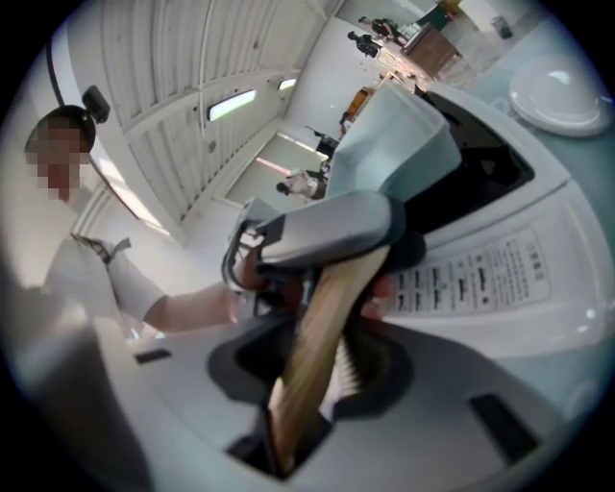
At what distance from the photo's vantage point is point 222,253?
8.060 ft

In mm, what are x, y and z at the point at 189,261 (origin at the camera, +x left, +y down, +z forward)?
(2185, 359, 2127)

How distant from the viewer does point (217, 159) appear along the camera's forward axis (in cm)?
250.4

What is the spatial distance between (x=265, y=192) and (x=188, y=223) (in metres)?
1.881

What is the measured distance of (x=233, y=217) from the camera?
9.026 feet

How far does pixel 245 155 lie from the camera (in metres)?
3.333

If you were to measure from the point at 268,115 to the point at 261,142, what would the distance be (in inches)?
43.72

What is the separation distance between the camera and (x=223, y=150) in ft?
8.357

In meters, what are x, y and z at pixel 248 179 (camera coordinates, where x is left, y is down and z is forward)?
(1.619, -1.600, 3.349)

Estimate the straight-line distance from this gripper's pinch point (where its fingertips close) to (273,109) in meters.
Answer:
5.861

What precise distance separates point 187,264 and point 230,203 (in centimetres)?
148.1

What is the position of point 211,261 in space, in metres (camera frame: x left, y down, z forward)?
(1.827, 0.366, 2.325)

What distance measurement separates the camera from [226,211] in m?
2.726

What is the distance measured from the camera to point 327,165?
4.002 m

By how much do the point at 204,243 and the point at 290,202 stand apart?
2214mm

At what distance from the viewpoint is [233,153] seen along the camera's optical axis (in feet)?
10.206

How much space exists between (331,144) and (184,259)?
14.647 feet

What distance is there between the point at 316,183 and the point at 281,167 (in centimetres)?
167.9

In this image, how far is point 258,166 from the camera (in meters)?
3.617
